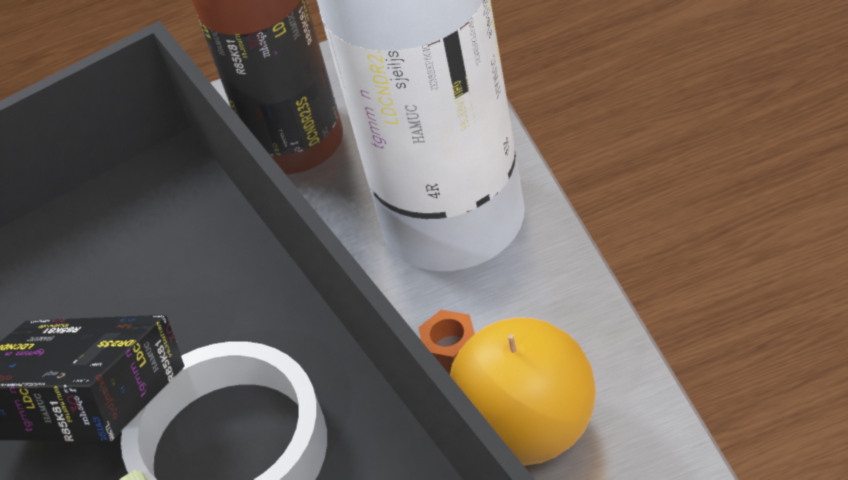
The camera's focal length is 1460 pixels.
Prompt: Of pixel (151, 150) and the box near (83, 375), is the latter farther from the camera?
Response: No

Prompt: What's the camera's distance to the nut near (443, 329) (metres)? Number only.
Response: 0.710

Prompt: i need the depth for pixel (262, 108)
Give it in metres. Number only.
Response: 0.769

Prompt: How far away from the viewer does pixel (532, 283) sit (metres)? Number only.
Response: 0.727

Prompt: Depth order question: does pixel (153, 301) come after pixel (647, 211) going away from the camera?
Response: No

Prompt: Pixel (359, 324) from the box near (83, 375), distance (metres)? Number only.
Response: 0.129

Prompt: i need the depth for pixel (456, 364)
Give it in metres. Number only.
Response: 0.641

